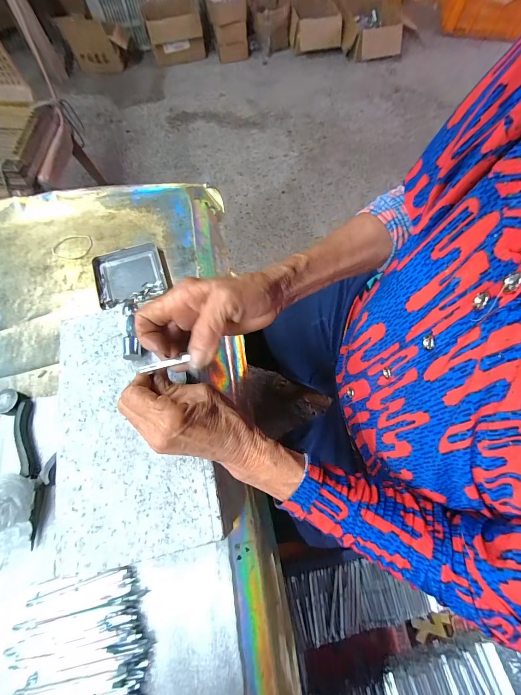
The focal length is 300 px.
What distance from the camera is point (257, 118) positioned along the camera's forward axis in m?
1.470

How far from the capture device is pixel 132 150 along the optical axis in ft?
4.754

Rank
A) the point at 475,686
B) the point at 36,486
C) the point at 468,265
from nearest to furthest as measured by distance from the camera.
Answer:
the point at 468,265, the point at 36,486, the point at 475,686

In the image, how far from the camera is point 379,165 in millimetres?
1299

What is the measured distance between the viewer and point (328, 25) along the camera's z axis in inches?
63.42

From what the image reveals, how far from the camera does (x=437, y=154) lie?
252 mm

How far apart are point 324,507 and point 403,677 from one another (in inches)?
17.94

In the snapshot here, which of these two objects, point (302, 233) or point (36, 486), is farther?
point (302, 233)

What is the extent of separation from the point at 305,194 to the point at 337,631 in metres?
1.328

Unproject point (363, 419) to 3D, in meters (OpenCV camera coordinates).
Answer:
(0.112, 0.078, 0.326)

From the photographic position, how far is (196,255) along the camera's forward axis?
462mm

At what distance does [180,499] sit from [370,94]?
6.280 ft

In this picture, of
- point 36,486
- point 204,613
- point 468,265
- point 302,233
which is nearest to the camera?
point 468,265

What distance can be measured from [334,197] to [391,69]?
3.066ft

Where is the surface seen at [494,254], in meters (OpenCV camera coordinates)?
(0.137, -0.054, 0.175)

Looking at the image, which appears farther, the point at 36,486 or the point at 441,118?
the point at 441,118

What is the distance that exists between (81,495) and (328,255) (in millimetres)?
310

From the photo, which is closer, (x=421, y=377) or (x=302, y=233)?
(x=421, y=377)

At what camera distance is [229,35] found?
1665 millimetres

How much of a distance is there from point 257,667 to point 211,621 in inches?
2.35

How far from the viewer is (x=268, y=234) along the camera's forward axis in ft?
3.857

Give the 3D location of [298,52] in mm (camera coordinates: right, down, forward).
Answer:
(213, -1652, 1669)

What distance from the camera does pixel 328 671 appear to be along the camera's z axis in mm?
473
